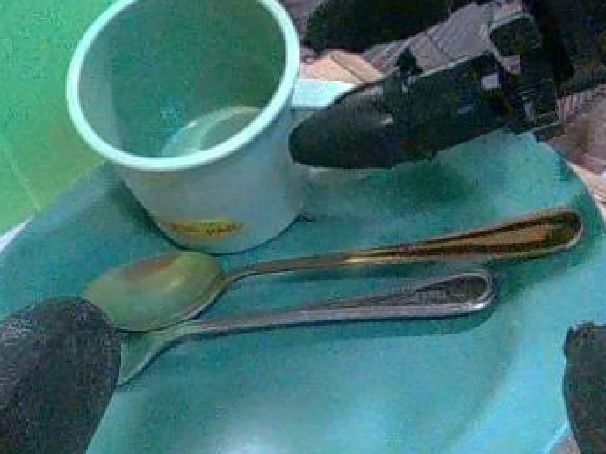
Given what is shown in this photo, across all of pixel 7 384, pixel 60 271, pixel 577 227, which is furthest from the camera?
pixel 60 271

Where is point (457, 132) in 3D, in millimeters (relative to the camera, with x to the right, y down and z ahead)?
(47, -28, 224)

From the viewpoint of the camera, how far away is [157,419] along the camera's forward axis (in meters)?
0.240

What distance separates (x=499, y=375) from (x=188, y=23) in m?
0.169

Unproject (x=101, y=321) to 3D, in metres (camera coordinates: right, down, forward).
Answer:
(-0.027, 0.013, 0.096)

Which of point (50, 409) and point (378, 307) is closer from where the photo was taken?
point (50, 409)

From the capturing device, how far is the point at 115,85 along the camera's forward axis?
27.3cm

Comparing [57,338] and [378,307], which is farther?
[378,307]

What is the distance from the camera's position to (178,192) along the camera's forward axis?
0.247 metres

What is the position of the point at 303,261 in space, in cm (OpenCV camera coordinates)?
(0.0, 1.3, 26.8)

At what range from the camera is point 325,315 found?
0.252 meters

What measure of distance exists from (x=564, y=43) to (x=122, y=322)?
173mm

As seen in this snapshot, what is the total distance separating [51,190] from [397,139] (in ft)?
0.577

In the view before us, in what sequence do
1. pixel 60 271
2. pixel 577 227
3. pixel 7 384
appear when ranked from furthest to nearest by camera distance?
1. pixel 60 271
2. pixel 577 227
3. pixel 7 384

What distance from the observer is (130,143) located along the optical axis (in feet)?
0.918

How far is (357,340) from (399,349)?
0.015 m

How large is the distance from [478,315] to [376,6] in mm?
119

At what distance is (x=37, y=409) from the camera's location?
72 mm

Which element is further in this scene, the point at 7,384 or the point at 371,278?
the point at 371,278

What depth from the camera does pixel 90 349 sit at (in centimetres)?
8.9

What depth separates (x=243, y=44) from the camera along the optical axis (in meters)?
0.271

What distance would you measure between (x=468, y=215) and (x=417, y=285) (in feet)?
0.104

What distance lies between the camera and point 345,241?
0.273 metres
